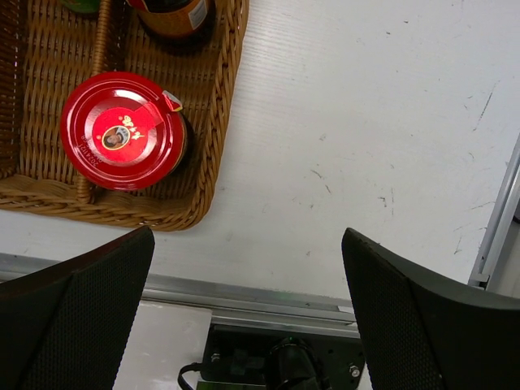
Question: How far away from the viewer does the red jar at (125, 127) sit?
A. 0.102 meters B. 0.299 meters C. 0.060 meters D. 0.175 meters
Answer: D

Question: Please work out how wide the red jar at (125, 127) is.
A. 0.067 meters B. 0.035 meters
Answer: A

